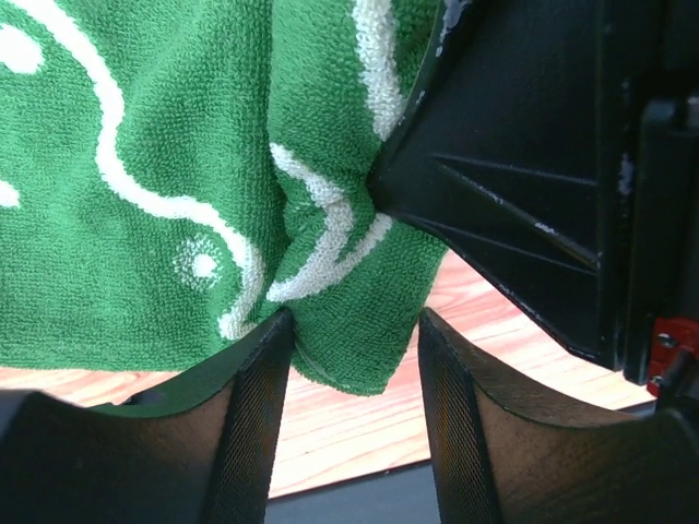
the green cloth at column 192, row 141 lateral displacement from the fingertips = 4.4 centimeters to the left.
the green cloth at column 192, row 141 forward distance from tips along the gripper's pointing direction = 2.1 centimeters.
